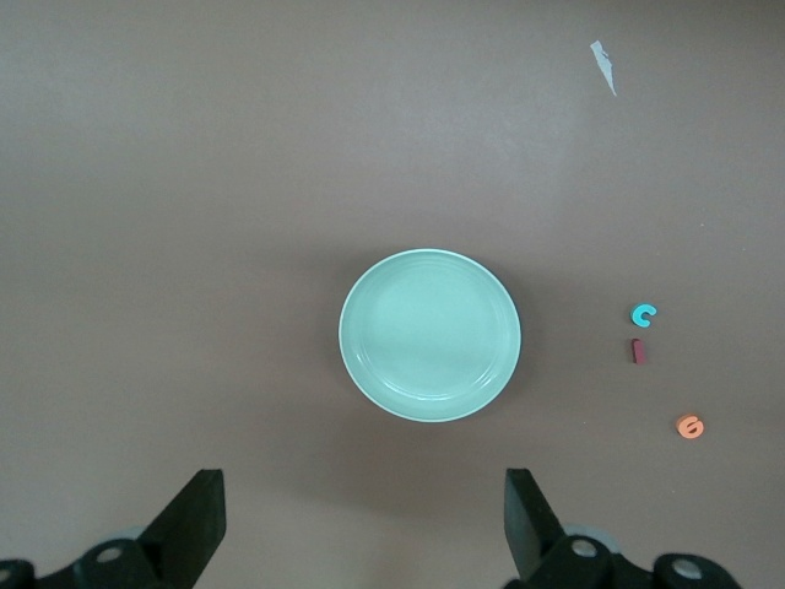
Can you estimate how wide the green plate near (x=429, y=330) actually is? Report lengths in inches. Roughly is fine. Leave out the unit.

8

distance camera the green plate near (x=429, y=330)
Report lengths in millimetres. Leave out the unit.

537

